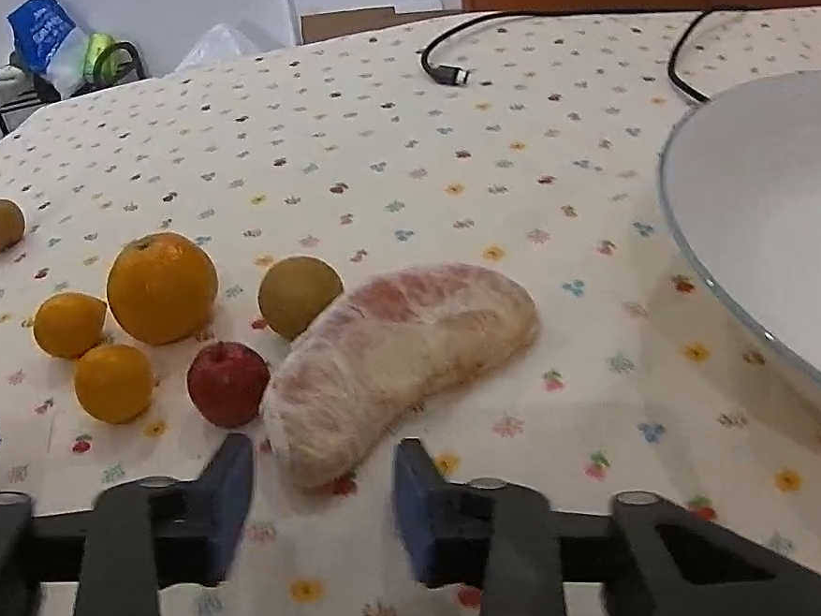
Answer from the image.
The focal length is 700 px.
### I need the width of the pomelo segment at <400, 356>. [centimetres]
4.0 cm.

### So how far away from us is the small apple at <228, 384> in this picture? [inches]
7.7 in.

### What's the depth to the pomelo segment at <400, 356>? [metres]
0.191 m.

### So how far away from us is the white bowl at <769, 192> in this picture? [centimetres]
20.4 cm.

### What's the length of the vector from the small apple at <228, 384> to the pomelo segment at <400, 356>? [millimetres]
49 mm.

